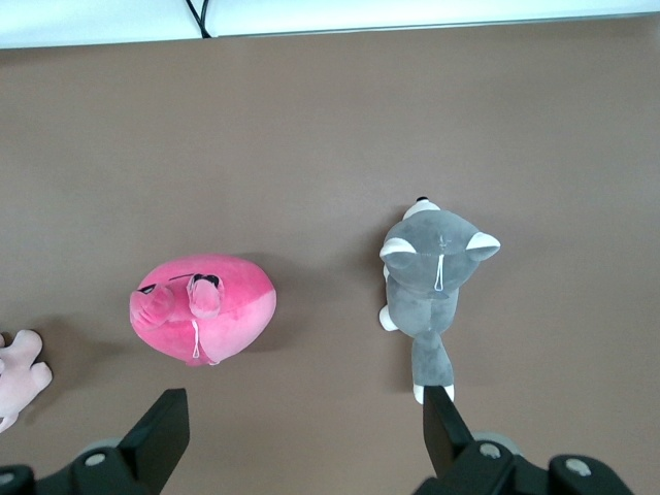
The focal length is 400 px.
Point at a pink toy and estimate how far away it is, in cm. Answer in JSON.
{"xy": [200, 308], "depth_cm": 42.6}
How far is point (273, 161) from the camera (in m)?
0.612
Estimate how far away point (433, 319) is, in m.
0.531
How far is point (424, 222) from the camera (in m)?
0.475
